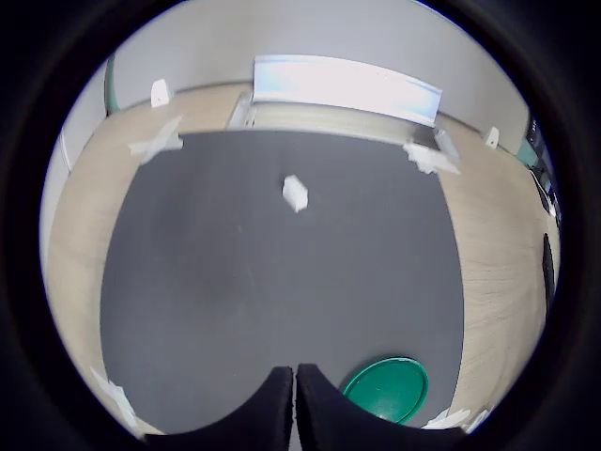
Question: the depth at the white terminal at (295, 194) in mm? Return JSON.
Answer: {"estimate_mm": 238}

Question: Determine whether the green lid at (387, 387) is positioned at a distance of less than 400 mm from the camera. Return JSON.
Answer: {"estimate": true}

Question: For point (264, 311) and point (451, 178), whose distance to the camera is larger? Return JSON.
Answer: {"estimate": "point (451, 178)"}

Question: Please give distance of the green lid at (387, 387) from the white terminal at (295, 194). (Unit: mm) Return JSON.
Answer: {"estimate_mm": 196}

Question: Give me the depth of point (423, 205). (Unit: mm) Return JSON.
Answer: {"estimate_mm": 271}

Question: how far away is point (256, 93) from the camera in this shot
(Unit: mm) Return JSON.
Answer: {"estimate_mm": 359}

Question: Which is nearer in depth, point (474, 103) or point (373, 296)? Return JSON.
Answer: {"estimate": "point (373, 296)"}

